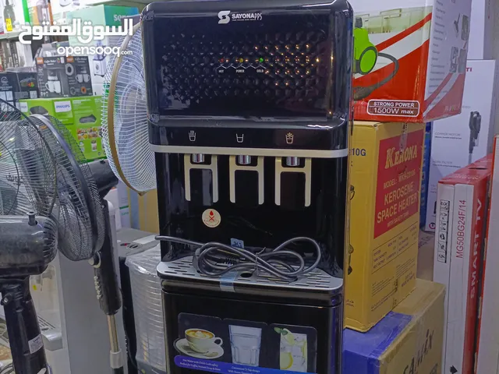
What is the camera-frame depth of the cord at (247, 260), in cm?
84.8
